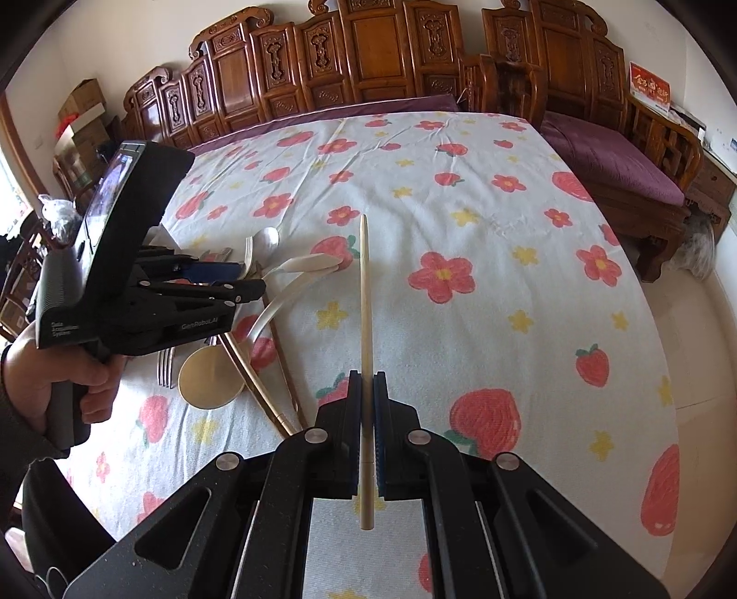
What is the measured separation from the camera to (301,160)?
41.8cm

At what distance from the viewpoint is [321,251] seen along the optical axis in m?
0.27

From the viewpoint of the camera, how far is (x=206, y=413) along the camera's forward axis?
193 millimetres

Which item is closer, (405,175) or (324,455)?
(324,455)

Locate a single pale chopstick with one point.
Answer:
(365, 314)

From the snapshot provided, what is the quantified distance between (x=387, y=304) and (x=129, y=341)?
0.18m

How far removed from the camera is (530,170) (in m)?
0.32

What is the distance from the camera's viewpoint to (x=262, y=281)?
22.8cm

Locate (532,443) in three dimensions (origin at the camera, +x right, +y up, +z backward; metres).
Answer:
(0.106, -0.085, -0.145)

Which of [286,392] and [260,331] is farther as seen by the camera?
[260,331]

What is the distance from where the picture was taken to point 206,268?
0.680 ft

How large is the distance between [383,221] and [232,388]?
0.21 metres

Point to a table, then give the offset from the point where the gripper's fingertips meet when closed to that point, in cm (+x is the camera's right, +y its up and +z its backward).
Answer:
[484,286], offset (9.6, 5.7, -9.0)

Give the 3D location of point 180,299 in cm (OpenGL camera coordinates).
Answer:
(-10.4, 0.7, -13.4)

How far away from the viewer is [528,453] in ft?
0.47

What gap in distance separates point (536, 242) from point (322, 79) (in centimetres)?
120.8

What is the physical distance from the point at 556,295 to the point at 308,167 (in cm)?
37.7

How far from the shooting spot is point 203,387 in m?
0.18

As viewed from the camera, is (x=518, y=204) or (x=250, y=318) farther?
(x=518, y=204)
